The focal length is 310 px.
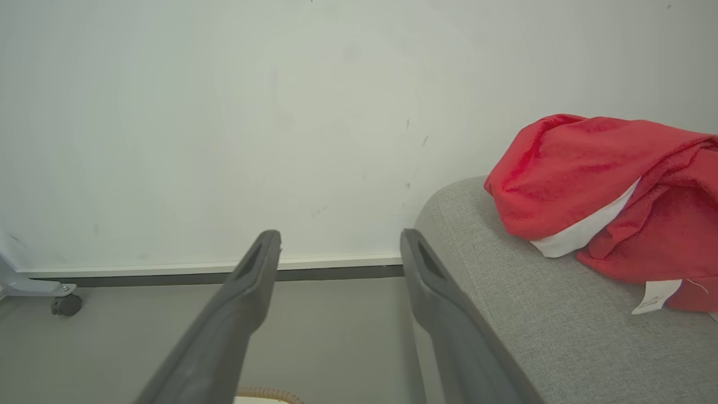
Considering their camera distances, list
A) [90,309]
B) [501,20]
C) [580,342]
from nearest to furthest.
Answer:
[580,342], [501,20], [90,309]

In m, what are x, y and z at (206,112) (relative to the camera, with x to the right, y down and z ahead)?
(-0.291, -0.170, 0.574)

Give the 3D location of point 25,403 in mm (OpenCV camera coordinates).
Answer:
(-692, 411, 510)

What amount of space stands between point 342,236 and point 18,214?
831mm

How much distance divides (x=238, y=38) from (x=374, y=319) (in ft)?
1.972

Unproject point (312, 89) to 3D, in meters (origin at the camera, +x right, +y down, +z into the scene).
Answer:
(-0.083, -0.201, 0.551)

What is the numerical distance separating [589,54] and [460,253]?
0.437 metres

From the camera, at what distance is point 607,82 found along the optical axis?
20.88 inches

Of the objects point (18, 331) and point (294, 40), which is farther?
point (18, 331)

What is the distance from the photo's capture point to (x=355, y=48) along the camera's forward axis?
52.0 cm

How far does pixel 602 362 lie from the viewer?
0.196 metres

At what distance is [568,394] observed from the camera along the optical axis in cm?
18.8

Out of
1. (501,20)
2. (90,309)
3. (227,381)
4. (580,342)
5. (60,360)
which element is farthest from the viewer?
(90,309)

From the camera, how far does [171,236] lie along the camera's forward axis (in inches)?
28.01

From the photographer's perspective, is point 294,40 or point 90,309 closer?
point 294,40

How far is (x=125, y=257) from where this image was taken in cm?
74.7

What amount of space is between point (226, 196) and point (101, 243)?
1.302 ft

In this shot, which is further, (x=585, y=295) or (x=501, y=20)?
(x=501, y=20)

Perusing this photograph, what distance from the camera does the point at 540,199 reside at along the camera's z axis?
0.949 feet

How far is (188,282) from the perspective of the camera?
30.61 inches

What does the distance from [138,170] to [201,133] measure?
182 millimetres

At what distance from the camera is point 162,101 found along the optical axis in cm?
56.4

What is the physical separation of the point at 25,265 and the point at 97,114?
1.953ft
